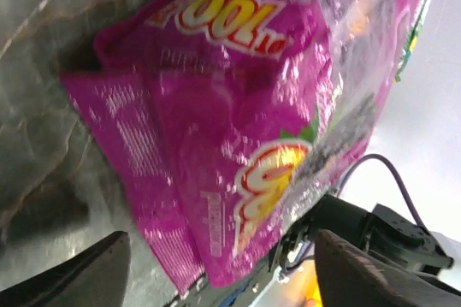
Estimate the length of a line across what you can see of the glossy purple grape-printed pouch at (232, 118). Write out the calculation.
Physical span ≈ 13.6 cm
Endpoints: (123, 181), (409, 18)
Span in pixels = √((409 - 123)² + (181 - 18)²) = 329 px
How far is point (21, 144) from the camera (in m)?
0.108
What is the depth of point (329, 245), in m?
0.129
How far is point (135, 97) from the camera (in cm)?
10.8
